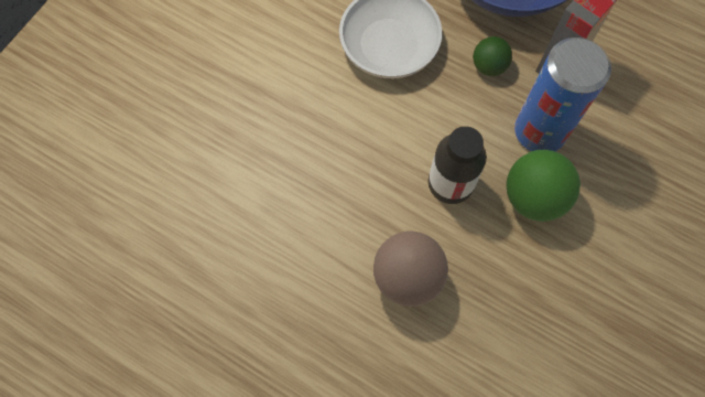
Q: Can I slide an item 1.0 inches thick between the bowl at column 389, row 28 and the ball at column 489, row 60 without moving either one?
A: yes
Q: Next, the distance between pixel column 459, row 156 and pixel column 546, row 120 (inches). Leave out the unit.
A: 3.9
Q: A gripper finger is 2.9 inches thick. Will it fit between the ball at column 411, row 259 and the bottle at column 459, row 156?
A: no
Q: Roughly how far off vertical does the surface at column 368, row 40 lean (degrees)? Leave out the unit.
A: 90
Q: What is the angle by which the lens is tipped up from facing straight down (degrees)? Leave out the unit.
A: 20
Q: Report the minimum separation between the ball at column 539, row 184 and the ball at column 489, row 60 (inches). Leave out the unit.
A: 3.8
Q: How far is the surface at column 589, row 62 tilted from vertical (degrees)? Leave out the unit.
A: 90
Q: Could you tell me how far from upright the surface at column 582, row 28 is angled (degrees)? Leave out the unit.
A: 1
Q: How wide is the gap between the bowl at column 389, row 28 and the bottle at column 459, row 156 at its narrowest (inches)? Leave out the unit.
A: 3.6
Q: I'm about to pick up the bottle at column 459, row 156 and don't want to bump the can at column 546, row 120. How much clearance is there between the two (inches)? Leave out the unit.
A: 2.3
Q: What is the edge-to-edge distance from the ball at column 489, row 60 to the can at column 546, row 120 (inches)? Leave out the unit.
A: 1.7
